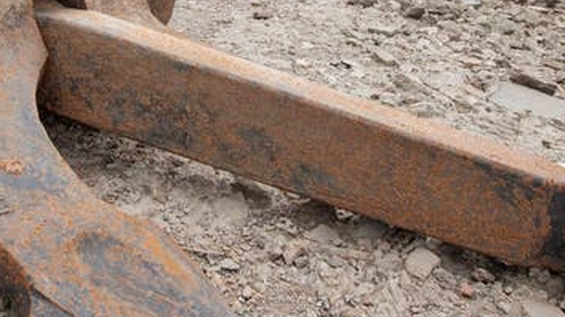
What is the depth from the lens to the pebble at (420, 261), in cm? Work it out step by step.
Opposite edges: (432, 251), (410, 274)
Actual span across the view: about 8.2 cm
Span in pixels = sqrt((432 - 410)^2 + (274 - 251)^2) = 32 px
Focal length: about 580 px
Depth = focal length * actual span / span in pixels = 580 * 8.2 / 32 = 148.6 cm
